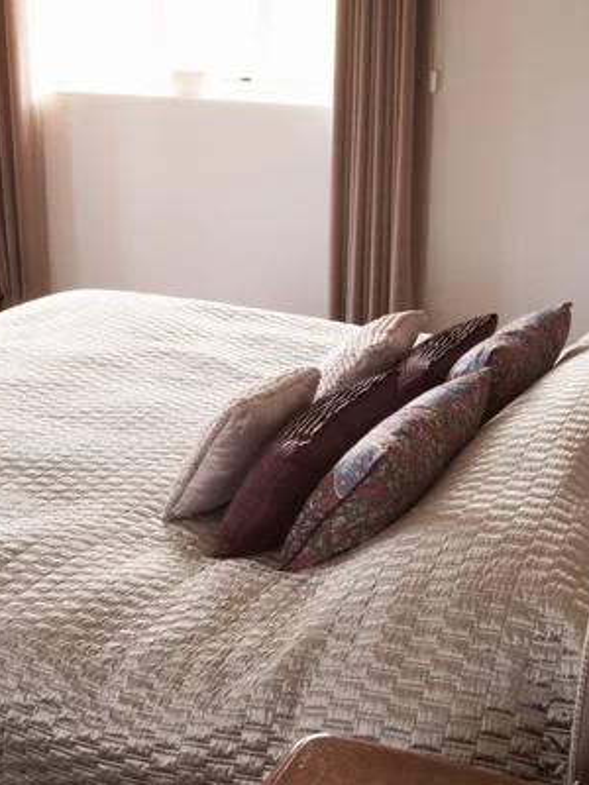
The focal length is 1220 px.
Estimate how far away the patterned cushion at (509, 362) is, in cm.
192.2
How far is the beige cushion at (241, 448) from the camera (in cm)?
182.7
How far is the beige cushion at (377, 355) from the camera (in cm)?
205.1
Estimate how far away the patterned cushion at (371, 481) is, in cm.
162.9
